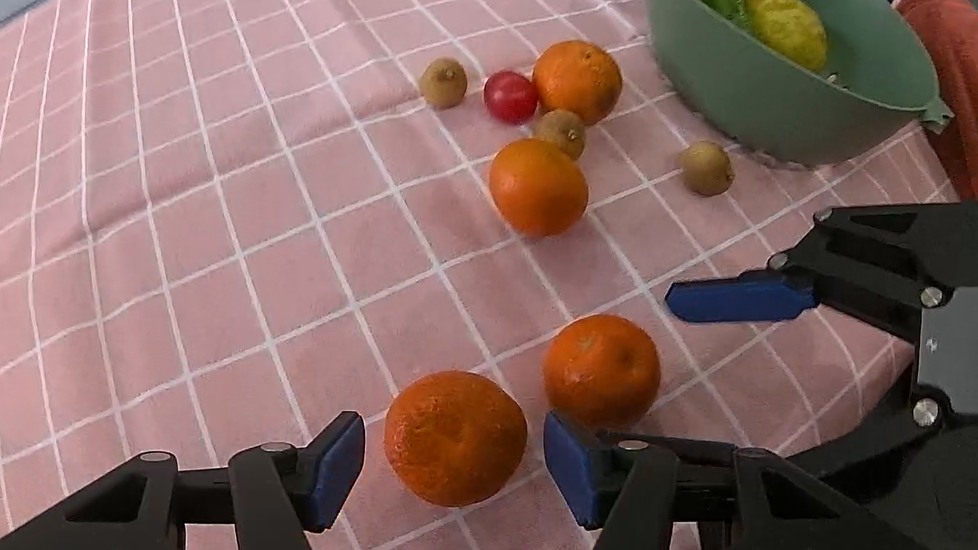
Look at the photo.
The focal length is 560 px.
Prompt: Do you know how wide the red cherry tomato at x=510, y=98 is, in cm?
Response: 2.8

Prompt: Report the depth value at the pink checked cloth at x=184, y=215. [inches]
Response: 9.7

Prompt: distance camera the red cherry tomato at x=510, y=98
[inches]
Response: 10.3

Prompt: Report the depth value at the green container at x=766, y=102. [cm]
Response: 22.3

